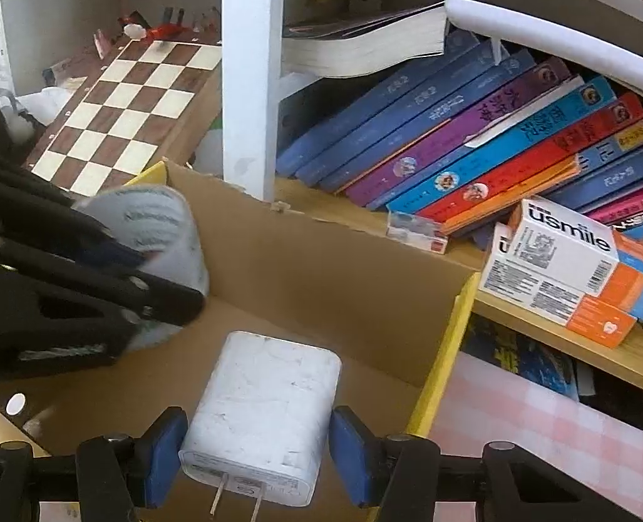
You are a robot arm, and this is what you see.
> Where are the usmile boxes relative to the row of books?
They're on the shelf, in front of the books.
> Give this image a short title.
Gripper holding a white charger plug
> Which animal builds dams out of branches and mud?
Beavers build dams out of branches and mud.
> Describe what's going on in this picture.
A two-fingered gripper has a white power adapter over an open cardboard box, with a shelf of colorful books, small orange and white boxes and a checkered board behind it.
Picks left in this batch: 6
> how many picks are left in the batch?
There are 6 picks left in the batch.
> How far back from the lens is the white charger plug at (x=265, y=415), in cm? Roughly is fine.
About 13 cm.
